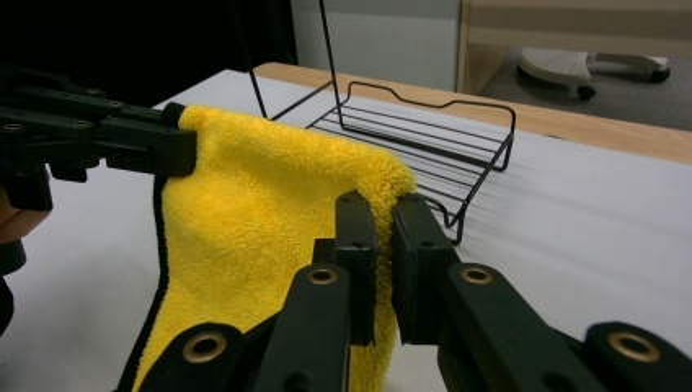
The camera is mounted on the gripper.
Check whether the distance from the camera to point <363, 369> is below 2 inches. No.
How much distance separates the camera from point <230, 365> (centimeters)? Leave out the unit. 5.1
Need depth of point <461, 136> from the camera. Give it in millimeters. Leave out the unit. 394
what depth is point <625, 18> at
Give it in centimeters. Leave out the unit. 108.8
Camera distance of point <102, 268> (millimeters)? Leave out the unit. 316
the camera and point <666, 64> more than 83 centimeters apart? Yes.
